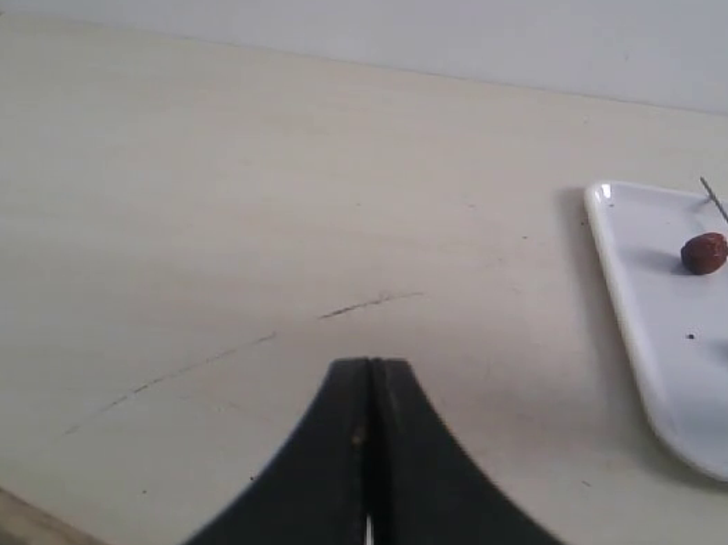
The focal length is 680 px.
Q1. How far is pixel <478, 378> away from pixel <476, 228> (centimeters)?
A1. roughly 13.8 cm

Q2. How far does the camera sit from pixel <72, 199> (centimeters)?
A2. roughly 44.0 cm

Q3. In this picture, how far from the camera is pixel <375, 426> (centimeters)?
A3. roughly 9.6 cm

Q4. Kindly provide the distance between pixel <205, 509> and pixel <375, 426>. In centimeters, please.
A4. roughly 21.9 cm

Q5. Depth-wise, pixel <681, 79> or pixel <476, 228>: which comes first?
A5. pixel <476, 228>

